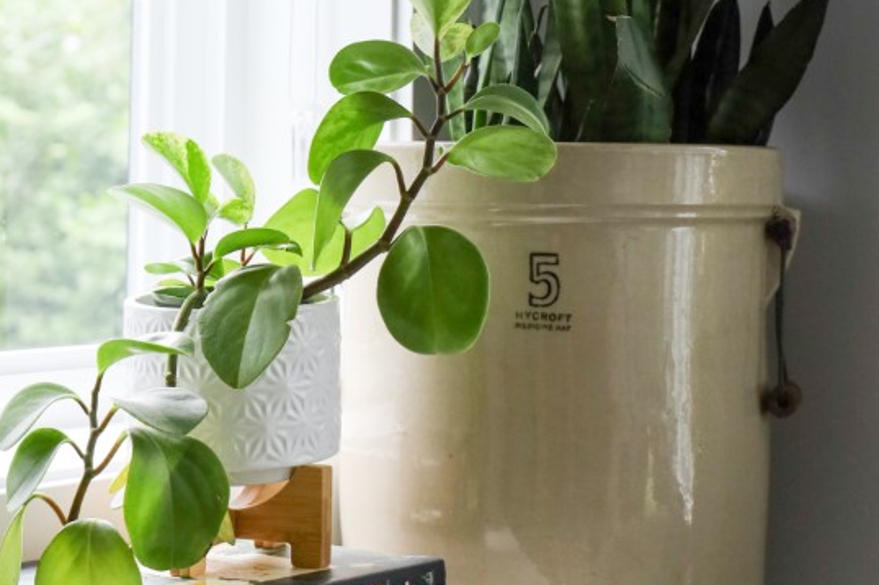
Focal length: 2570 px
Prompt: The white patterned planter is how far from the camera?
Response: about 1.50 m

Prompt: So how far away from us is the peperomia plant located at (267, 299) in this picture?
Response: about 1.44 m

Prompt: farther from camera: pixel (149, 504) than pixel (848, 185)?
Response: no

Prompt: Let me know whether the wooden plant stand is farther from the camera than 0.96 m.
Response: yes

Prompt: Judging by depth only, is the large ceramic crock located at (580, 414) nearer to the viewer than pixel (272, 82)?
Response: yes

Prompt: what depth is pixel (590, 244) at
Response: about 1.59 m

